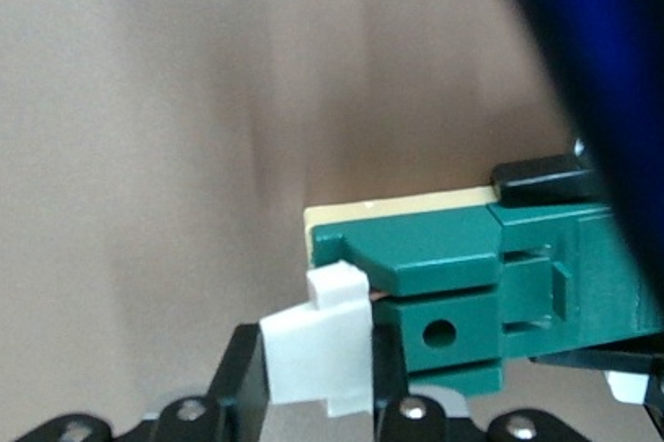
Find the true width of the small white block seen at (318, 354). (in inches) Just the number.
1.0
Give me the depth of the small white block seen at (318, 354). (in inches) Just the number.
6.1
